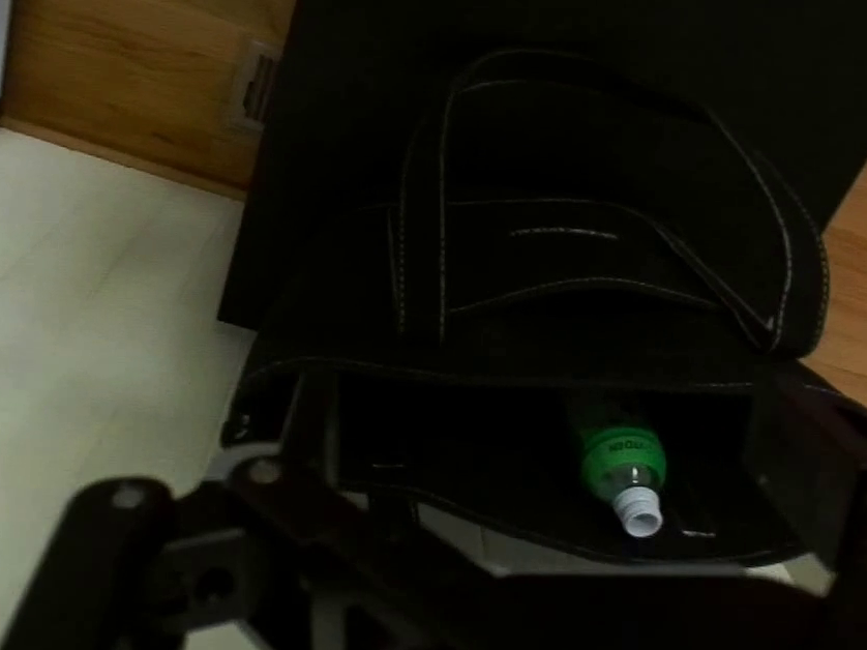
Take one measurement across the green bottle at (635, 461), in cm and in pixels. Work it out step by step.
True size ≈ 6.4 cm
Edges: (581, 473), (666, 455)
Size in the image = √((666 − 581)² + (473 − 455)²) = 87 px
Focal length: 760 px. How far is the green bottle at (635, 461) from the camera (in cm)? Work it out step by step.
Distance = focal length × true size / size in the image = 760 × 6.4 / 87 = 55.9 cm
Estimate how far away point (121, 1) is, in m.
1.082
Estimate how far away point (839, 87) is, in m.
0.671
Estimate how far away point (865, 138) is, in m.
0.684
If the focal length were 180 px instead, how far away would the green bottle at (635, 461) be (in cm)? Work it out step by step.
Distance = focal length × true size / size in the image = 180 × 6.4 / 87 = 13.2 cm
